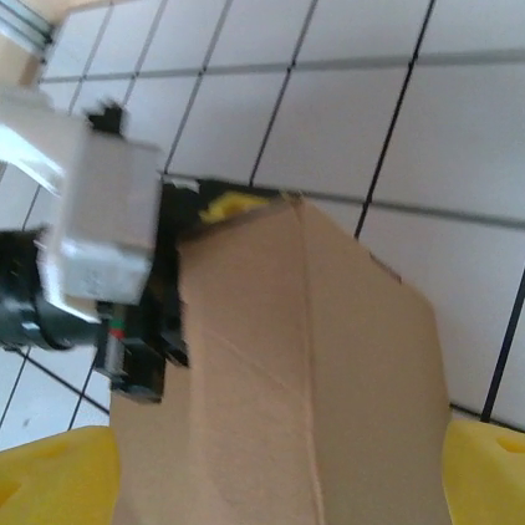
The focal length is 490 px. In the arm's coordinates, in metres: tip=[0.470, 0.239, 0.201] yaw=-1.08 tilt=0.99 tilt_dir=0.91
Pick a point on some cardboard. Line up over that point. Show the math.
Cardboard: pixel (291, 447)
Where the gripper would land: (482, 463)
Offset right in the image ≈ -0.019 m
Offset up in the image ≈ 0.003 m
Image right, in the arm's axes = (cos(yaw), sin(yaw)) = (cos(-1.08), sin(-1.08)) = (0.471, -0.882)
Image up, in the arm's axes = (-sin(yaw), cos(yaw)) = (0.882, 0.471)
Move = offset right * image right + offset up * image up = -0.019 * (0.471, -0.882) + 0.003 * (0.882, 0.471) = (-0.006, 0.018) m
Target = tip + move = (0.470, 0.239) + (-0.006, 0.018) = (0.464, 0.257) m
Length of the move = sqrt((-0.006)^2 + 0.018^2) = 0.019 m
Lined up to begin with (within 0.02 m)? 0.019 < 0.02, so yes
